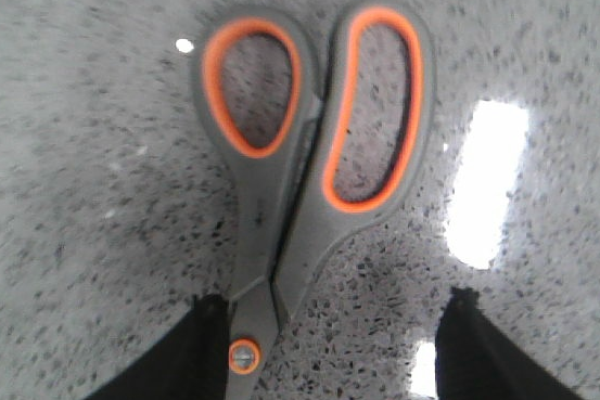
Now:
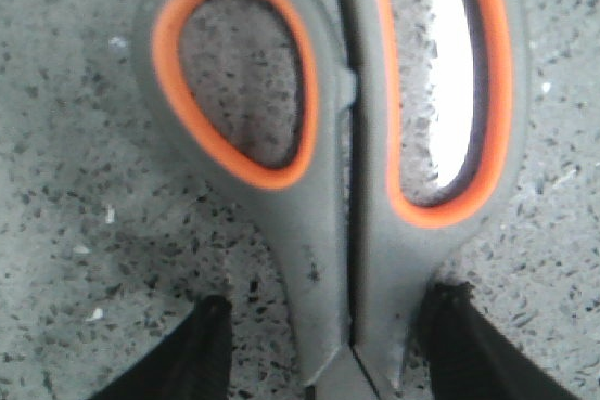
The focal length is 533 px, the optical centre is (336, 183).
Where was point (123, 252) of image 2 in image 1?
[141, 176]
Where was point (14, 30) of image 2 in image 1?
[128, 20]
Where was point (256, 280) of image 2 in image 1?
[222, 221]
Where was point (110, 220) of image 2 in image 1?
[140, 153]
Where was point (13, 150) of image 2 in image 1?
[98, 90]
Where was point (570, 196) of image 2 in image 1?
[445, 224]
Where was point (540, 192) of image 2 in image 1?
[426, 215]
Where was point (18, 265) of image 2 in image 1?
[72, 164]
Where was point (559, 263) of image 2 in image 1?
[428, 269]
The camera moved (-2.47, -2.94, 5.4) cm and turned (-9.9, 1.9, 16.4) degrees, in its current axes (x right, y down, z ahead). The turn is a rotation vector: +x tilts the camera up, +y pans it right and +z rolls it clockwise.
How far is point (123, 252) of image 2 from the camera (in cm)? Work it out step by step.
Match in image 1: (141, 176)
Lens distortion: small
With the camera's turn undone = (141, 176) rotated by (9.9, -1.9, -16.4) degrees = (112, 143)
Disparity in y = 143 − 252 = -109 px
Pixels from centre = 143 − 183 = -40 px
Depth = (focal length × move down − pixels from centre × move ahead) / disparity = (533 × (-2.94) − (-40) × 5.4) / (-109) = (-1567.02 − (-216)) / (-109) = -1351.02 / (-109) = 12.4 cm
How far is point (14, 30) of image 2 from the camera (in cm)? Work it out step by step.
Match in image 1: (128, 20)
Lens distortion: small
With the camera's turn undone = (128, 20) rotated by (9.9, -1.9, -16.4) degrees = (40, -14)
Disparity in y = -14 − 30 = -44 px
Pixels from centre = -14 − 183 = -197 px
Depth = (focal length × move down − pixels from centre × move ahead) / disparity = (533 × (-2.94) − (-197) × 5.4) / (-44) = (-1567.02 − (-1063.8)) / (-44) = -503.22 / (-44) = 11.4 cm
